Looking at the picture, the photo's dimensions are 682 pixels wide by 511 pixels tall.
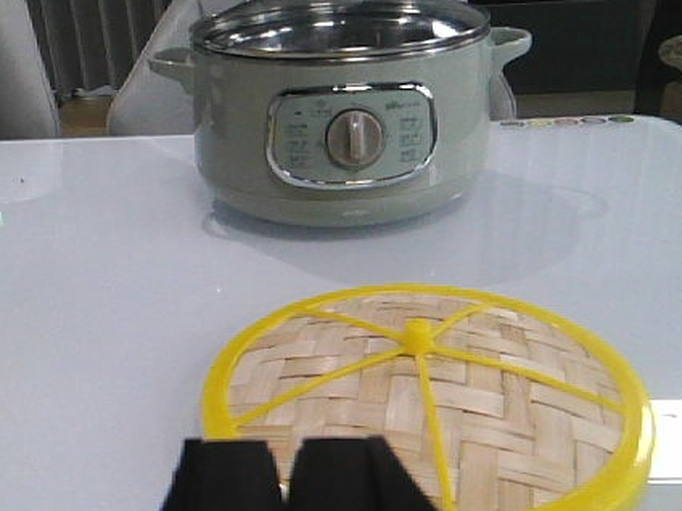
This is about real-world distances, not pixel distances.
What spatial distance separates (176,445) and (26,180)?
445mm

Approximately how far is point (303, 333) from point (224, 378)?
2.06 inches

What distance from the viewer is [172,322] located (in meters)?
0.50

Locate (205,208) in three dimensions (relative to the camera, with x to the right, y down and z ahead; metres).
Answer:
(-0.117, -0.041, 0.678)

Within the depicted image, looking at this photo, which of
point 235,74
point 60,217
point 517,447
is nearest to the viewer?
point 517,447

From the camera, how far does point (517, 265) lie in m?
0.57

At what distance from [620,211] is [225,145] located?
31.8 cm

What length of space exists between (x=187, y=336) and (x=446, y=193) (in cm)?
23.9

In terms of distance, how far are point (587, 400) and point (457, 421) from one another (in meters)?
0.07

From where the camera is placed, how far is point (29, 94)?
3.025ft

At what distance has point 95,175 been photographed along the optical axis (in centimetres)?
75.2

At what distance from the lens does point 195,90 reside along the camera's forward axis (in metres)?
0.62

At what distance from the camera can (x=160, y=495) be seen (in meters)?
0.36

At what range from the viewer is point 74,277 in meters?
0.56

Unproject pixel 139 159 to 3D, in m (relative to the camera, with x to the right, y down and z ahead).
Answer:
(-0.204, -0.097, 0.793)

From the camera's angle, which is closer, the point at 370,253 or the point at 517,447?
the point at 517,447

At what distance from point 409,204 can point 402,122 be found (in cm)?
6.6

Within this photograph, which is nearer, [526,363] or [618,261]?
[526,363]

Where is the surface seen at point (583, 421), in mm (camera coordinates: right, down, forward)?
(109, 75, 367)

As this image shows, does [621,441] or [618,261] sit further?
[618,261]

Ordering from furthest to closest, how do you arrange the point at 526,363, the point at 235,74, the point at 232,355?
1. the point at 235,74
2. the point at 232,355
3. the point at 526,363

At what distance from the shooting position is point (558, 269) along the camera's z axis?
565mm

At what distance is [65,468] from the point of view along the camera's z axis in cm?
37.5
